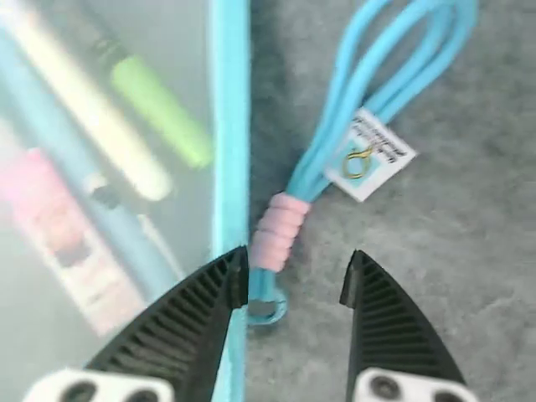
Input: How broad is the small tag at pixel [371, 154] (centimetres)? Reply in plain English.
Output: The span of the small tag at pixel [371, 154] from edge to edge is 3.0 cm.
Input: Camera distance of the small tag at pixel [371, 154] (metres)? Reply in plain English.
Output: Seen from the camera, the small tag at pixel [371, 154] lies at a depth of 0.155 m.
